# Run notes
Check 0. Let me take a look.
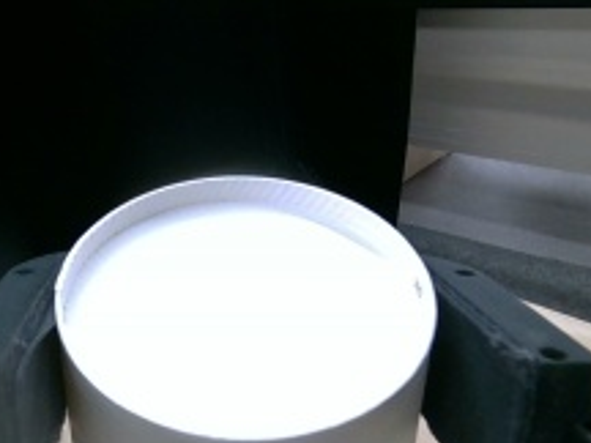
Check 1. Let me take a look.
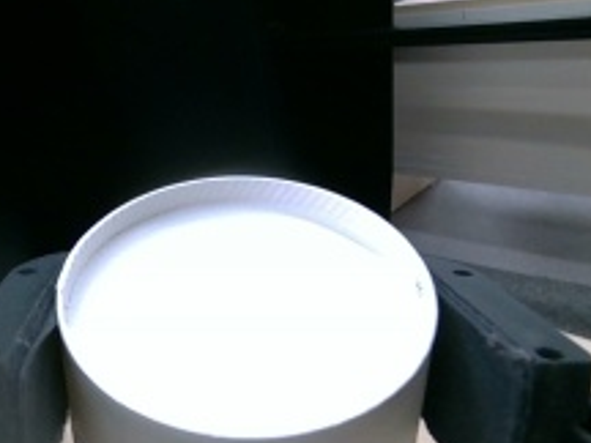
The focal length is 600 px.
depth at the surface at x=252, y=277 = 91 mm.
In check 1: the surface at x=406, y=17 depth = 1654 mm.
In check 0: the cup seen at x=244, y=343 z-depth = 81 mm.
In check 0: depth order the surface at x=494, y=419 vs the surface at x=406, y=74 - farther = The surface at x=406, y=74.
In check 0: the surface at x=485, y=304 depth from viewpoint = 88 mm.
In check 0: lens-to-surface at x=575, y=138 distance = 1602 mm.
